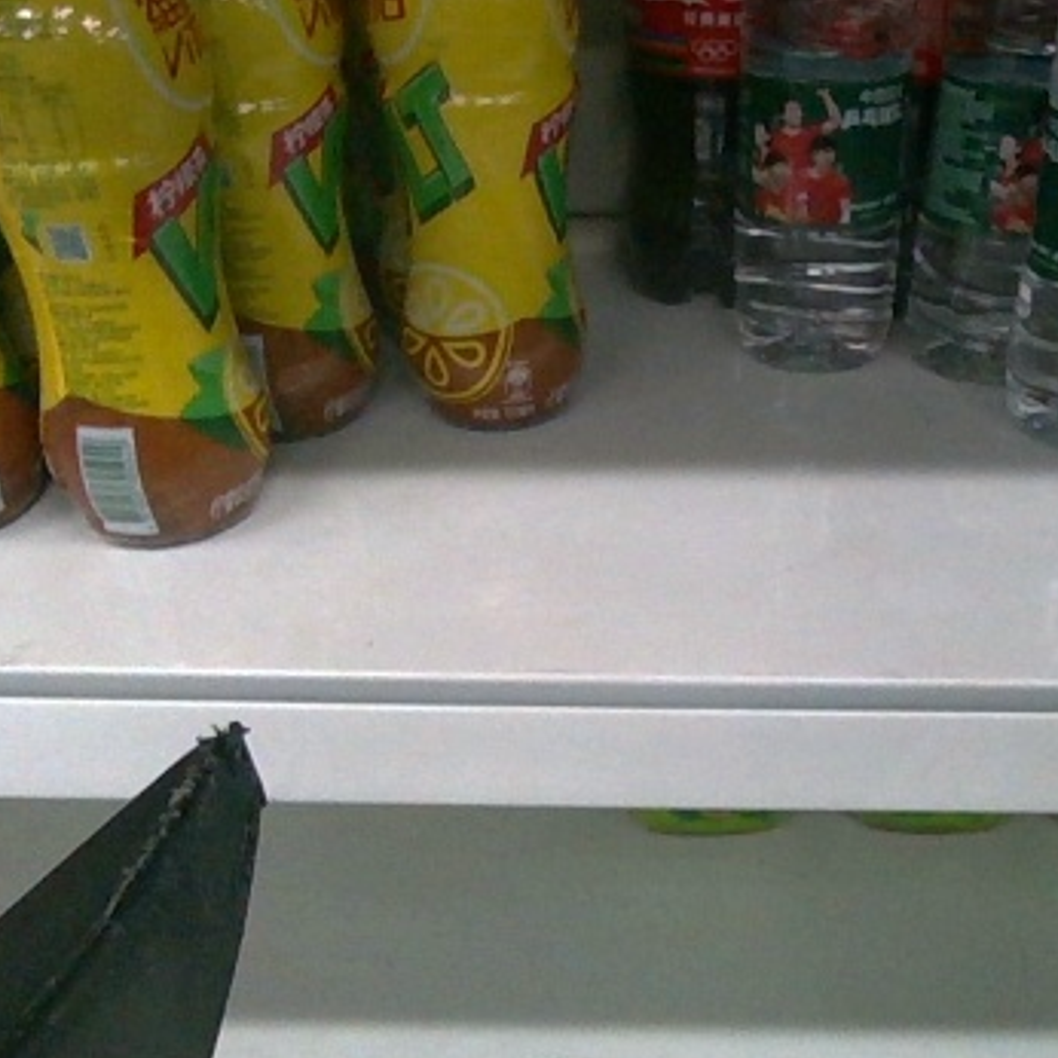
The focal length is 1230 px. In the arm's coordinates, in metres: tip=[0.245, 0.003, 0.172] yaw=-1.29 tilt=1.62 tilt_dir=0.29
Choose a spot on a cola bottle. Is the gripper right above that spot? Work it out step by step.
Cola bottle: at (695, 50)
Where the gripper would land: below the image
Offset right in the image: about 0.012 m
Offset up in the image: about 0.440 m
Image right, in the arm's axes = (cos(yaw), sin(yaw)) = (cos(-1.29), sin(-1.29)) = (0.277, -0.961)
Image up, in the arm's axes = (-sin(yaw), cos(yaw)) = (0.961, 0.277)
Move = offset right * image right + offset up * image up = 0.012 * (0.277, -0.961) + 0.440 * (0.961, 0.277) = (0.426, 0.110) m
Goal = tip + move = (0.245, 0.003) + (0.426, 0.110) = (0.671, 0.113) m
Length of the move = sqrt(0.426^2 + 0.110^2) = 0.440 m
Lined up (within 0.02 m)? 0.440 >= 0.02, so no
